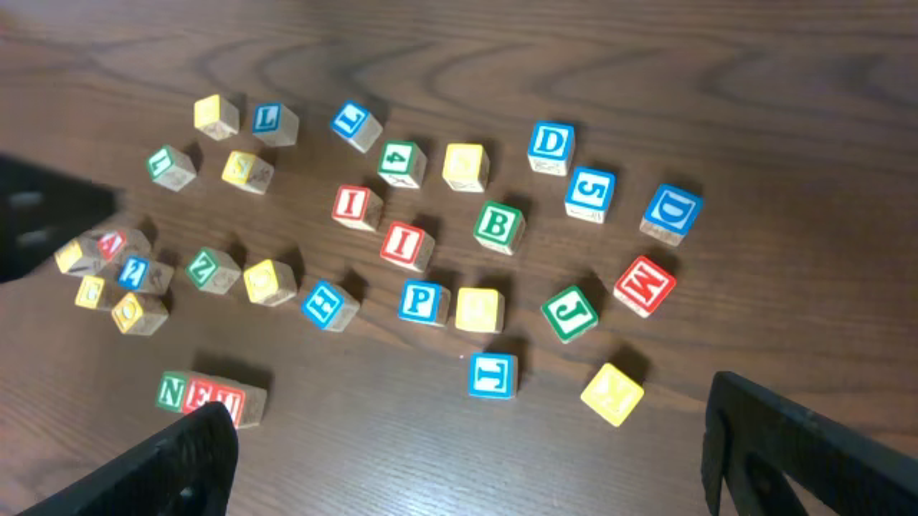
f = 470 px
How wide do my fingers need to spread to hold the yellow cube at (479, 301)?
approximately 3.4 cm
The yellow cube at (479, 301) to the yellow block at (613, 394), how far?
approximately 11.1 cm
